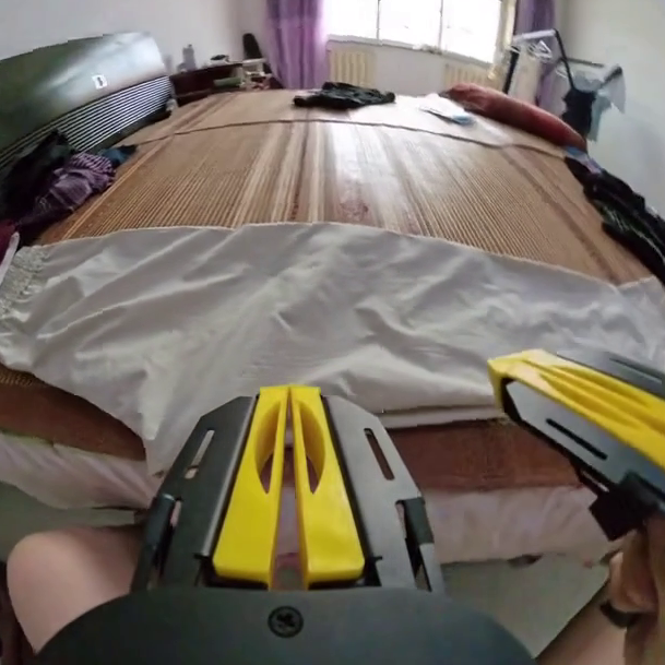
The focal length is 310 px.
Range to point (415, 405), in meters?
about 0.410 meters

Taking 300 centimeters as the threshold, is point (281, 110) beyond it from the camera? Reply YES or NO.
NO

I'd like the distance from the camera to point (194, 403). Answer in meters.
about 0.370 meters

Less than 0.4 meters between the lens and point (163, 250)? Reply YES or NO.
NO

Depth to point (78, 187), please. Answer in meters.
about 0.848 meters

